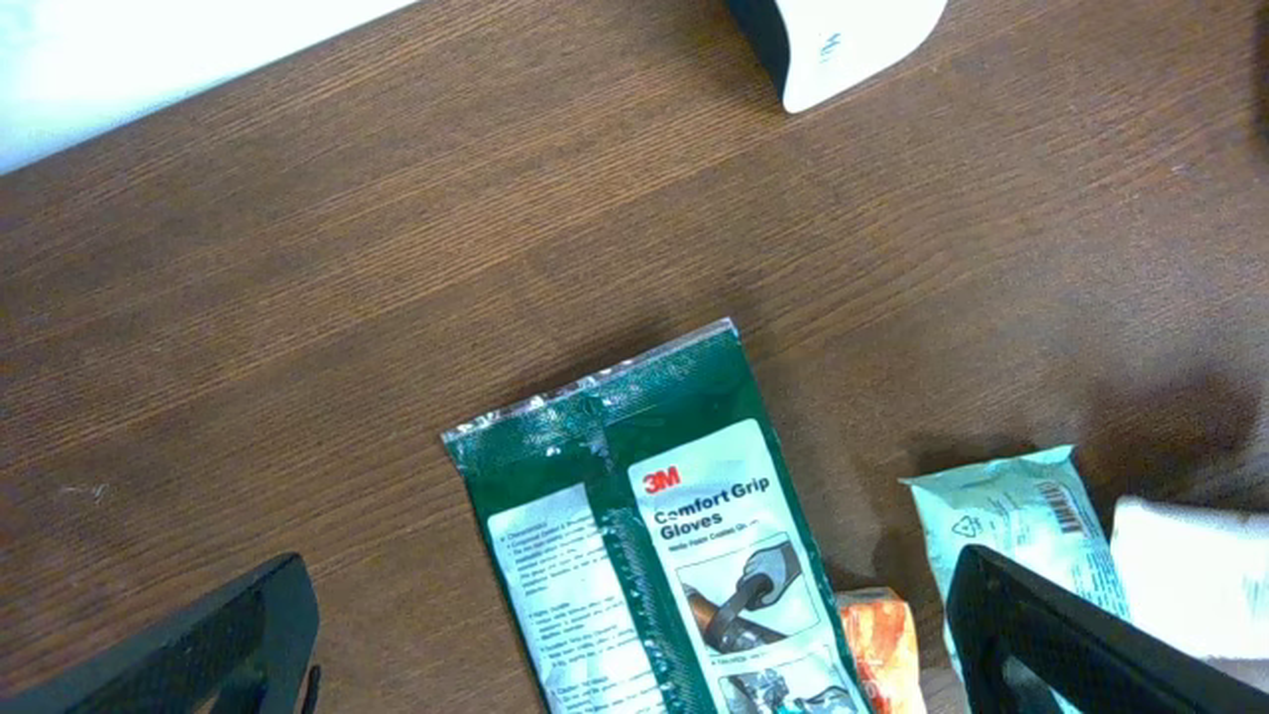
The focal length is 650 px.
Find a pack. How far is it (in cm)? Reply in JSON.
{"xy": [655, 552], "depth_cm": 27.2}
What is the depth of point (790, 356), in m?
0.311
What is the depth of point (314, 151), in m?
0.324
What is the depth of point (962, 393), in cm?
30.8
